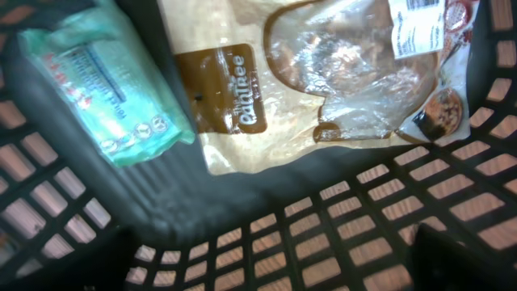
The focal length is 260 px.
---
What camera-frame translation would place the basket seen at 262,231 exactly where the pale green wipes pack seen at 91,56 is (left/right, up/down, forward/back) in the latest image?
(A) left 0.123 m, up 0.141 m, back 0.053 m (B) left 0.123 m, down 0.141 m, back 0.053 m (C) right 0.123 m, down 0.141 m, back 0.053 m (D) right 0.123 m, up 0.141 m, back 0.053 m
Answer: A
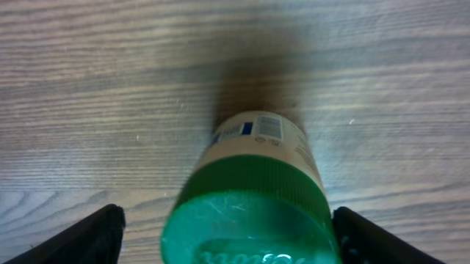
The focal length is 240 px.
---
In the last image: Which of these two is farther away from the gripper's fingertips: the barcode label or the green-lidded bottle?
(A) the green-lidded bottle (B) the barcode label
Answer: B
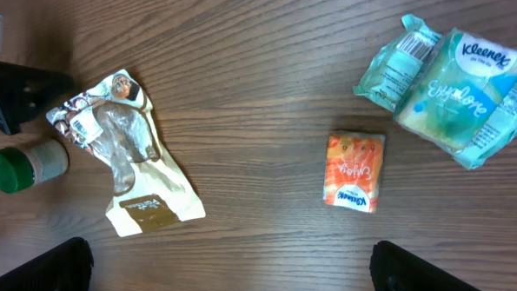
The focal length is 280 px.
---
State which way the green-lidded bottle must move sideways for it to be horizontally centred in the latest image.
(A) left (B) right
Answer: B
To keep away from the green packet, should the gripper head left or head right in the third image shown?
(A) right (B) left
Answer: B
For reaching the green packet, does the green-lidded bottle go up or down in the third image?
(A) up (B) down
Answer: A
